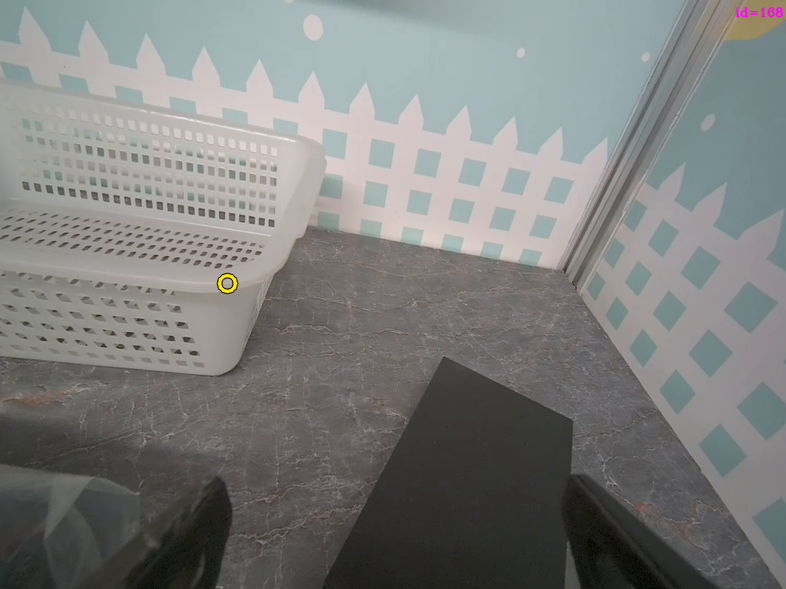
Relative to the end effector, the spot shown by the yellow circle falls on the left.
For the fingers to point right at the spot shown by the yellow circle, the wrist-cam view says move up.
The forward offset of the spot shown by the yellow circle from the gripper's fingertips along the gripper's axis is 9 centimeters.
